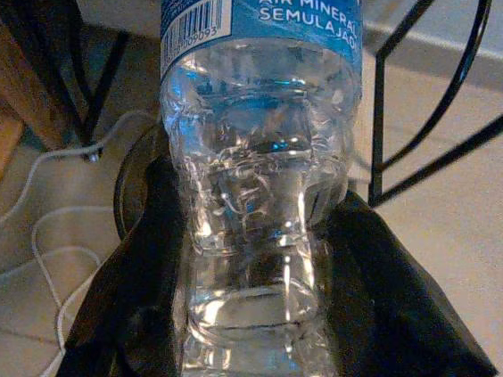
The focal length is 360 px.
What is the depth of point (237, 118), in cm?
7.9
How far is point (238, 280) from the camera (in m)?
0.081
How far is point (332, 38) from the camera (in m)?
0.077
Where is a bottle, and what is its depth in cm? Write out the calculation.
Position in the image: (259, 95)
Edges: (174, 163), (348, 163)
Size in the image = 348 - 174 = 174 px
Real size ≈ 4.0 cm
Depth = focal length * real size / size in the image = 360 * 4.0 / 174 = 8.3 cm
